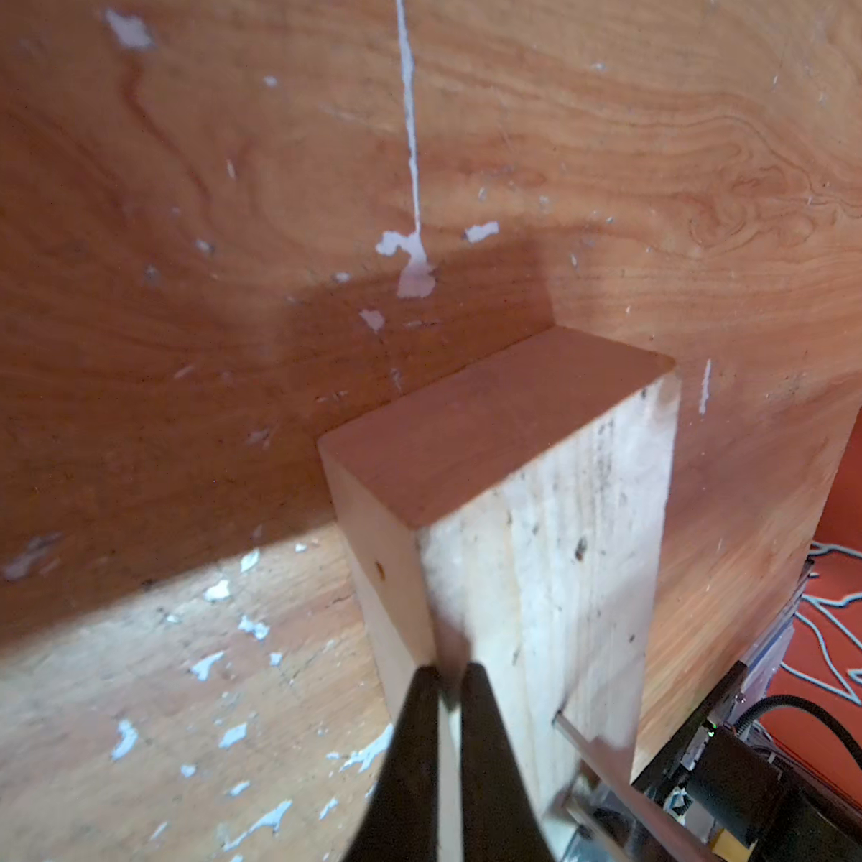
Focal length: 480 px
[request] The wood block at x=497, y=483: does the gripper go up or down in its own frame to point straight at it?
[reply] It's up.
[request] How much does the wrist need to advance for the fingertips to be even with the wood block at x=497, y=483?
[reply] 0.008 m from the fingertips.
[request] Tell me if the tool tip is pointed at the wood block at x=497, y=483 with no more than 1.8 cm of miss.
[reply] No
